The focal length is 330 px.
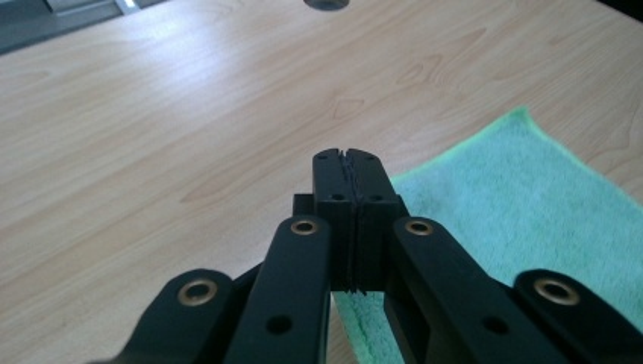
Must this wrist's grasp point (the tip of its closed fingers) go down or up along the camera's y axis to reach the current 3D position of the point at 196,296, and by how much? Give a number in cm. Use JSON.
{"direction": "down", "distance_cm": 2.0}

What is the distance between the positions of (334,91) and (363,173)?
0.18 m

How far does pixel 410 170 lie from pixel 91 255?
0.678ft

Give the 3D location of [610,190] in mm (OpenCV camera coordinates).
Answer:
(207, 6, 234)

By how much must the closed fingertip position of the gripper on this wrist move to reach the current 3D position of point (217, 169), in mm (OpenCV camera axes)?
(-81, -11, 112)

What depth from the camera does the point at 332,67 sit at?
28.5cm

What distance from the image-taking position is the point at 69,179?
0.700 ft

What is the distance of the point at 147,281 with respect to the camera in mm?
183

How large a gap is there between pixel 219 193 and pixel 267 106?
82 millimetres

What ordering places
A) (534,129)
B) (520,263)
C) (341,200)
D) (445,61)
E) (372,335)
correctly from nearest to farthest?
1. (341,200)
2. (372,335)
3. (520,263)
4. (534,129)
5. (445,61)

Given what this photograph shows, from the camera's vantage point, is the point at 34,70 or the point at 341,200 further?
the point at 34,70

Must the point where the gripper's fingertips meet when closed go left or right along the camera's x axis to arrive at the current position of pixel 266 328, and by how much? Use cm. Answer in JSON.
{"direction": "left", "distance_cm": 1.8}

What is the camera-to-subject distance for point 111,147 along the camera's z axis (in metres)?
0.23

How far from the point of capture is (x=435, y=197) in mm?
222

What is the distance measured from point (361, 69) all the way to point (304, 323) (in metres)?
0.27

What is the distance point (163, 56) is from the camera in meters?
0.28

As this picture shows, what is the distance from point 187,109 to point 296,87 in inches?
3.43

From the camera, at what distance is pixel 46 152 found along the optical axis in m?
0.22

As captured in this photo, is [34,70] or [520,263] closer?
[520,263]

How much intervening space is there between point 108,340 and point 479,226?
223 mm

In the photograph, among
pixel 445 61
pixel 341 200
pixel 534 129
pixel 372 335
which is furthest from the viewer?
pixel 445 61

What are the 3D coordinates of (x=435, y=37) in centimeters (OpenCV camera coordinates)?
(11.1, -14.0, 31.7)

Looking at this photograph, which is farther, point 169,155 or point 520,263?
point 169,155

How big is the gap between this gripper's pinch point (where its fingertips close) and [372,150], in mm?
133

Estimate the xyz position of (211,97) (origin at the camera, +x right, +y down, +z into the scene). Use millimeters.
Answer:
(-86, -66, 258)

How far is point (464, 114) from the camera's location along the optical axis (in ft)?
0.87

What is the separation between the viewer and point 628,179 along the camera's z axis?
241 millimetres
